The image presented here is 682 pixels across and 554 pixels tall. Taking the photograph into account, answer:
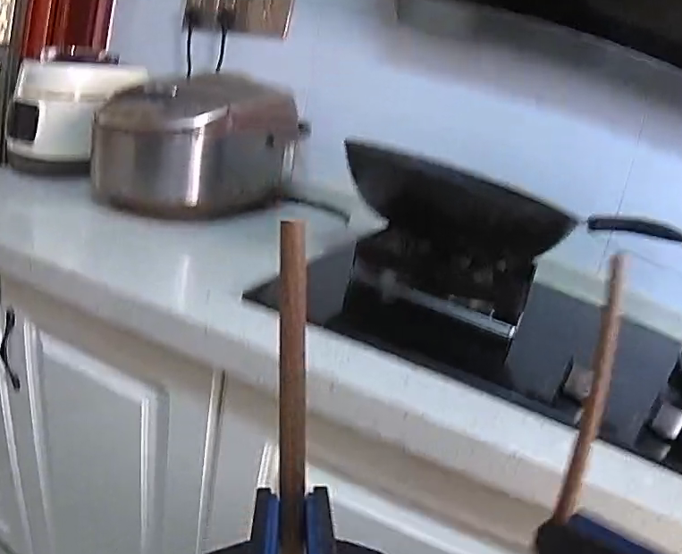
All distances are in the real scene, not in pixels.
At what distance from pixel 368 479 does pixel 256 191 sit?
51.3cm

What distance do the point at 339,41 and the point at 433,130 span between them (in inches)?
9.76

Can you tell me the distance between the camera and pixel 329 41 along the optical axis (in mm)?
988

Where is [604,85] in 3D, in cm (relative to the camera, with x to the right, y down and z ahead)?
(44.6, -33.9, 82.1)

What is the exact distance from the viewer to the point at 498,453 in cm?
40.1

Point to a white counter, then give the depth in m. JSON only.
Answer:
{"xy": [117, 248], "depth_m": 0.635}

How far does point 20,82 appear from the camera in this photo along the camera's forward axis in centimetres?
89.4

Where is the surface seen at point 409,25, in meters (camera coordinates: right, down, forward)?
(0.130, -0.460, 0.923)

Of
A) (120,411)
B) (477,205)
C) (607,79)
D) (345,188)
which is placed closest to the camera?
(477,205)

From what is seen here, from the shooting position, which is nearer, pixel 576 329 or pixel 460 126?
pixel 576 329

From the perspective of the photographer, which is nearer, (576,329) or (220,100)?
(576,329)

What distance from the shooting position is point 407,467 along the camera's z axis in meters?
0.46

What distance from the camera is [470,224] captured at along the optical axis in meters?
0.58

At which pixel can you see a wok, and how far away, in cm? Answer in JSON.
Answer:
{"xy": [461, 204], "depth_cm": 56.1}

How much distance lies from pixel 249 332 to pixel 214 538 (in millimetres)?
289

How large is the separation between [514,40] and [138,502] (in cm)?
93.1

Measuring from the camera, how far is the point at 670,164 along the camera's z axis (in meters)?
0.80

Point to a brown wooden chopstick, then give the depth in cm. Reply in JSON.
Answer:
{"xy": [293, 338], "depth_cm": 11.6}

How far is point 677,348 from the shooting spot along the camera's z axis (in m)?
0.74

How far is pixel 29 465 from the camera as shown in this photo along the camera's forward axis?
0.73 metres
